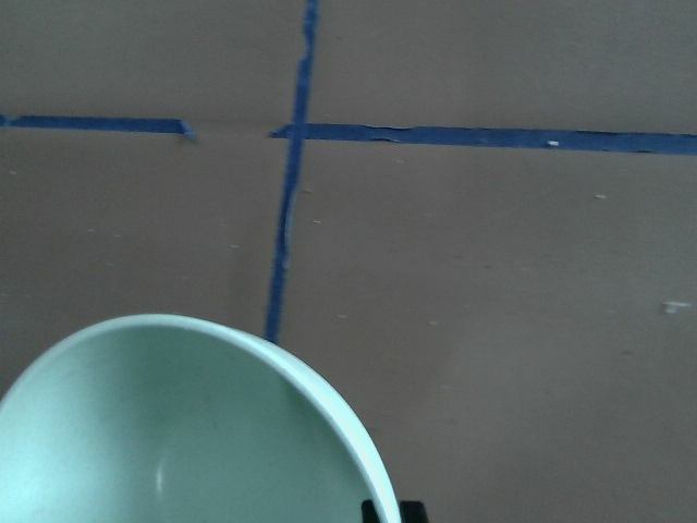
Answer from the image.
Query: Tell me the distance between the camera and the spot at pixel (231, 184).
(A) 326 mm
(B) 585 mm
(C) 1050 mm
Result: A
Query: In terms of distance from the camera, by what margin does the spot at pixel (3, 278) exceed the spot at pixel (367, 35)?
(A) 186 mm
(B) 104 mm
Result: B
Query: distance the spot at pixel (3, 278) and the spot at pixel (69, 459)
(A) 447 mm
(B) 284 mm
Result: B
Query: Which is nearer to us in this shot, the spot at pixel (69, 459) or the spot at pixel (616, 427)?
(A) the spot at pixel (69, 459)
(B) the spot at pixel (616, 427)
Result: A
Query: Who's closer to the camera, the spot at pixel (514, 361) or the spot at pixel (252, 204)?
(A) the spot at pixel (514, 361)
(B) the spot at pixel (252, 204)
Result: A
